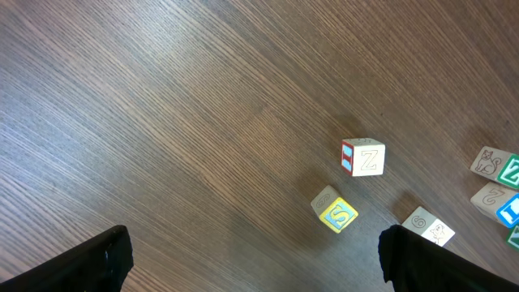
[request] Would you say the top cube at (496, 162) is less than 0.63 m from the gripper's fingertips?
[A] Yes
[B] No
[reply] A
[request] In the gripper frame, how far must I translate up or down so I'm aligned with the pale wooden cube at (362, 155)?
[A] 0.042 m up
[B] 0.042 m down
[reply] B
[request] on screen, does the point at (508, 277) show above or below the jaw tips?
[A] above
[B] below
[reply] B
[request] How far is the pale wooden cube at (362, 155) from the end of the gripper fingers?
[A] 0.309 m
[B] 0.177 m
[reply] B
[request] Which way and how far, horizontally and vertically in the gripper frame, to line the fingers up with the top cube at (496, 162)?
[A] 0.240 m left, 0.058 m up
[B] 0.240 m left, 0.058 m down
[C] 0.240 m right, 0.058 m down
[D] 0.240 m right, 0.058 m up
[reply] C
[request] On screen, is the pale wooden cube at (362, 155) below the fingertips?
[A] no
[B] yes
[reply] A
